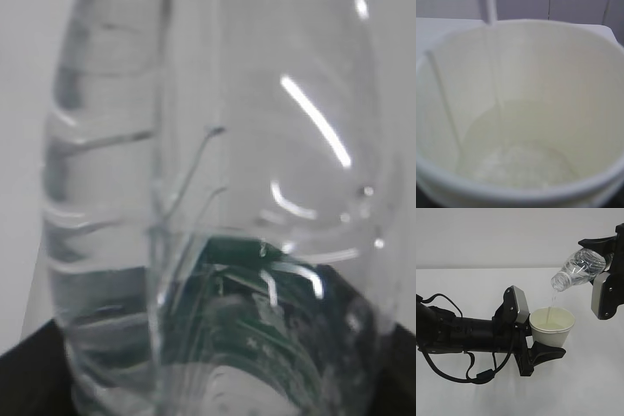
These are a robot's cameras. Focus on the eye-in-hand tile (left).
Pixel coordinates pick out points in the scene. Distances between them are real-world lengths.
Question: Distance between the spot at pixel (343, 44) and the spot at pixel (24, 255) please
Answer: Roughly 36.8 cm

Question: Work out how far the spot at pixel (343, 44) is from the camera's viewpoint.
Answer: Roughly 33.8 cm

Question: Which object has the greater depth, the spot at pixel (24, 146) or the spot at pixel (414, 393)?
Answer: The spot at pixel (24, 146)

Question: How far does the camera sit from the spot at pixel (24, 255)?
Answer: Roughly 45.1 cm

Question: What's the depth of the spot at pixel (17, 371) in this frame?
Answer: Roughly 7.3 cm

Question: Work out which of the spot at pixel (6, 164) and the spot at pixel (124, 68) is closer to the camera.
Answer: The spot at pixel (124, 68)

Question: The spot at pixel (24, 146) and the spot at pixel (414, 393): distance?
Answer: Roughly 43.5 cm

